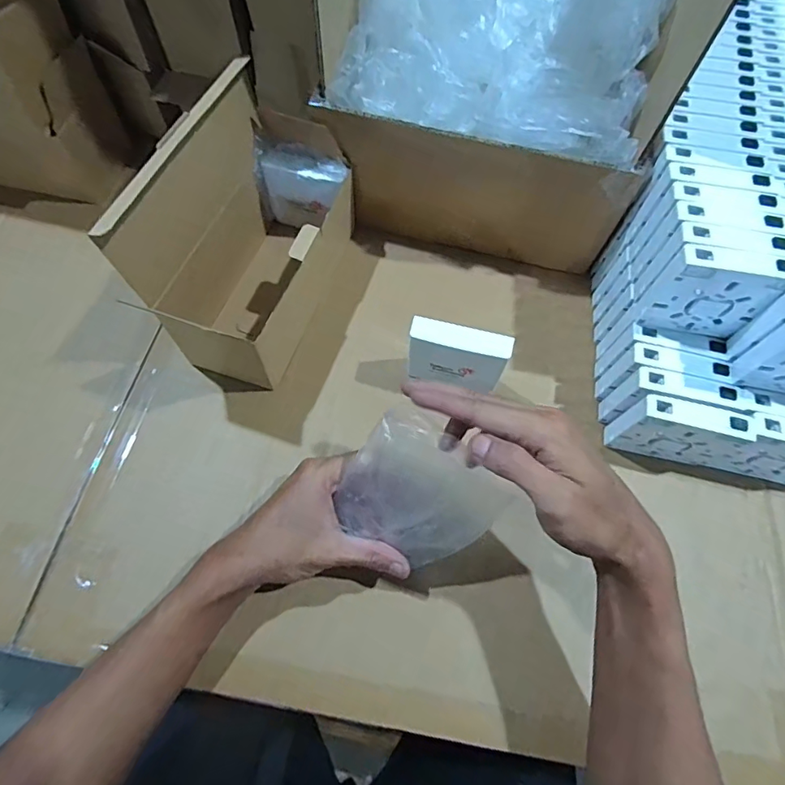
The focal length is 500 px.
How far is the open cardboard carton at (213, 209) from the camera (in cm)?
45.0
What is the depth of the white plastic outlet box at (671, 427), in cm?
43.0
